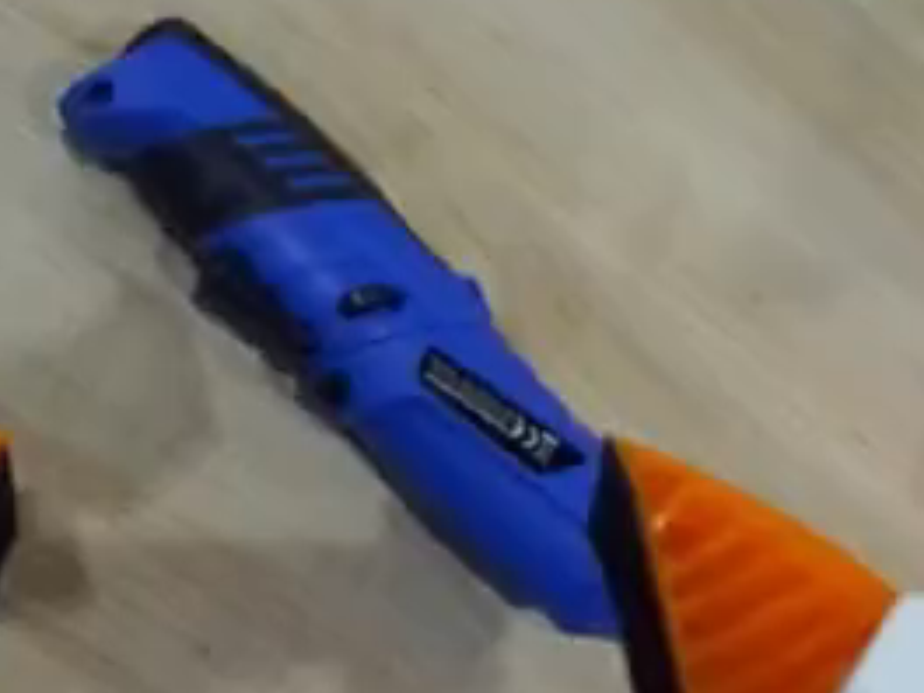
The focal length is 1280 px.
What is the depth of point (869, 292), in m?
0.416
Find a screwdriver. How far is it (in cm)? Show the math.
Position in the image: (351, 337)
Edges: (302, 401), (442, 259)
Span in pixels = sqrt((442 - 302)^2 + (401 - 259)^2) = 199 px
Real span ≈ 5.0 cm
Distance from the camera = focal length * real span / span in pixels = 1280 * 5.0 / 199 = 32.2 cm
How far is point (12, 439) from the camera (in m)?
0.323
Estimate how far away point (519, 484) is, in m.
0.313
